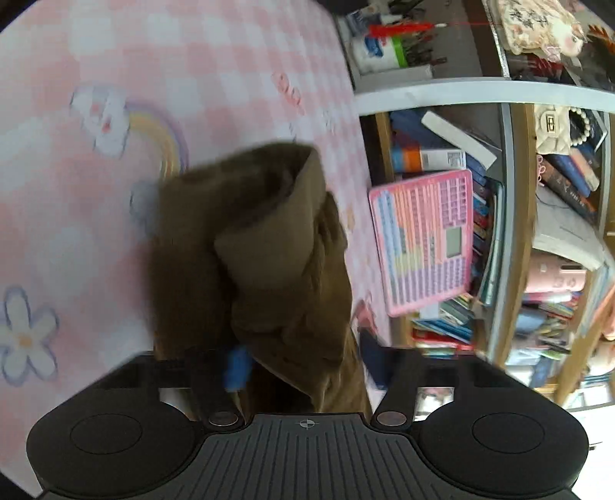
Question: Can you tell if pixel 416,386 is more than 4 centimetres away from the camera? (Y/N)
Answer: Y

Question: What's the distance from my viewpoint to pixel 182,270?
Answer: Around 13.3 centimetres

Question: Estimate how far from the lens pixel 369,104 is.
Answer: Around 44.4 centimetres

